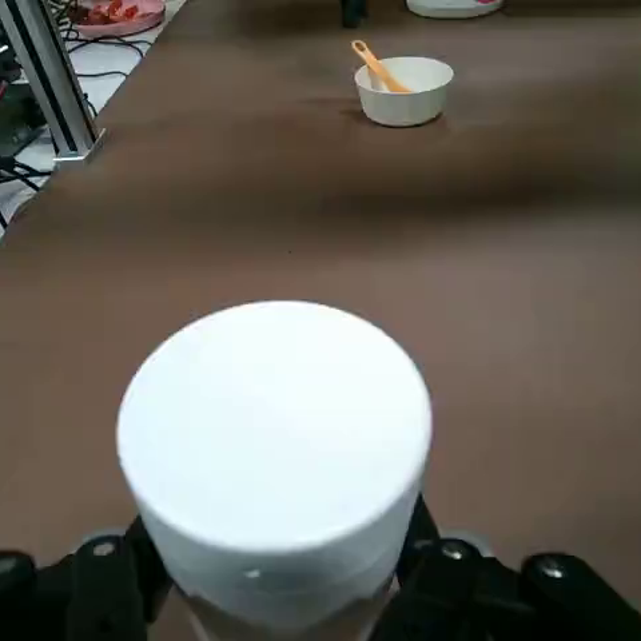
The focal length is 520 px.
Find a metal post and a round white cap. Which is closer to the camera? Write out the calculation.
Metal post: at (28, 20), depth ~ 53.4 cm
Round white cap: at (274, 423), depth ~ 9.2 cm
Comparison: 9.2 < 53.4
Closer: round white cap
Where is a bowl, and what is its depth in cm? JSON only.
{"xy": [426, 76], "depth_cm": 65.5}
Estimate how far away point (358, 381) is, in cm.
9.9
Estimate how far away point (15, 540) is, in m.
0.297
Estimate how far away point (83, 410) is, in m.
0.360
